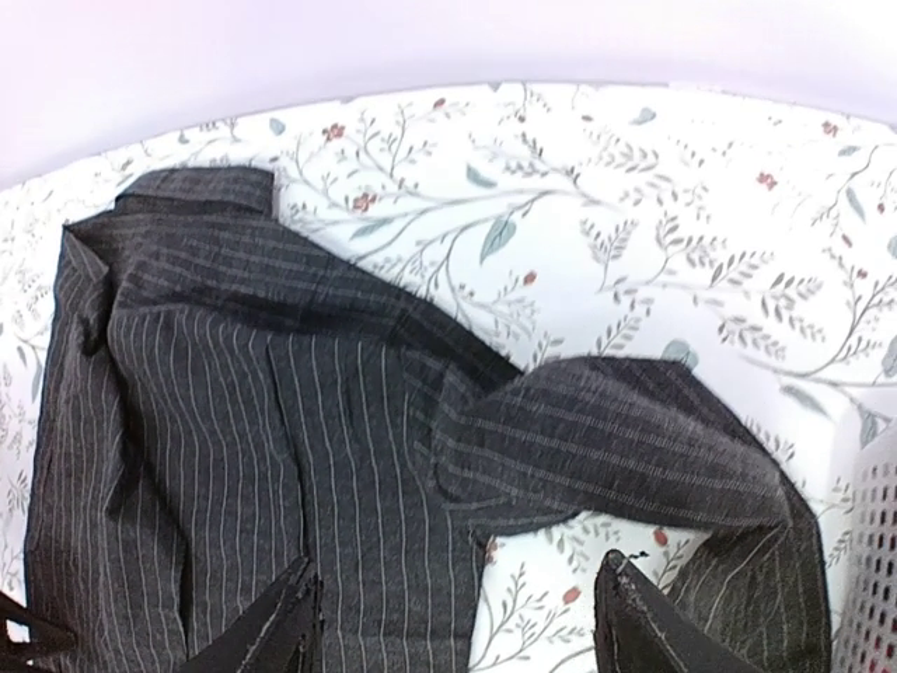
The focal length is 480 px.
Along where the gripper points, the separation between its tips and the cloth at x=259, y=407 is 13 cm.
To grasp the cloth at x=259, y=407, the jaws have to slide left.
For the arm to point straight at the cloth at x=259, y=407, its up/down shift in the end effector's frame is 4 cm down.
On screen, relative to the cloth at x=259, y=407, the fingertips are lower.
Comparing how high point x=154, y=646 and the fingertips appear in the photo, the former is lower.
